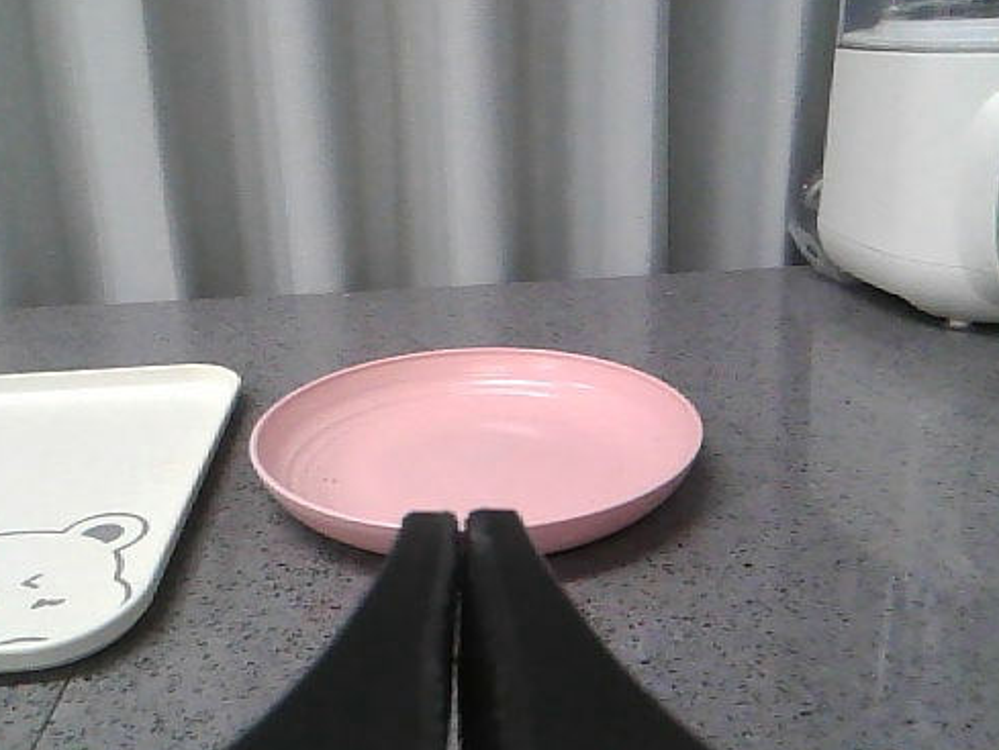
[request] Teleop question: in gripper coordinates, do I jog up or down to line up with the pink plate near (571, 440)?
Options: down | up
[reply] down
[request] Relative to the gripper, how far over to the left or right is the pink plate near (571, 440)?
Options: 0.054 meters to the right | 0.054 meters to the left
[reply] 0.054 meters to the right
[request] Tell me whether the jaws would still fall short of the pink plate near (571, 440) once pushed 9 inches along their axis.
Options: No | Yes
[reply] Yes
